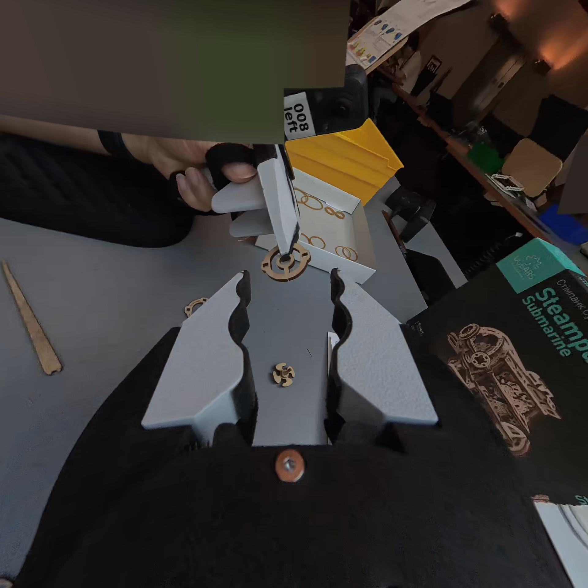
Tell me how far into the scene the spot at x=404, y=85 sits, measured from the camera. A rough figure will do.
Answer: 352 cm.
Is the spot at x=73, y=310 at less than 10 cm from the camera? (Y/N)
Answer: N.
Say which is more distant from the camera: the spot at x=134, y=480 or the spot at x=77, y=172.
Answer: The spot at x=77, y=172.
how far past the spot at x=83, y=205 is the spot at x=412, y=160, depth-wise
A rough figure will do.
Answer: 339 cm.
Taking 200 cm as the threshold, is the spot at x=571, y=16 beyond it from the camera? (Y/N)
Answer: Y.
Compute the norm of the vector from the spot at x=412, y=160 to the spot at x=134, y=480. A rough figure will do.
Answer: 445 cm.
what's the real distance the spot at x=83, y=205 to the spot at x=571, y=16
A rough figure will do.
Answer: 832 cm.
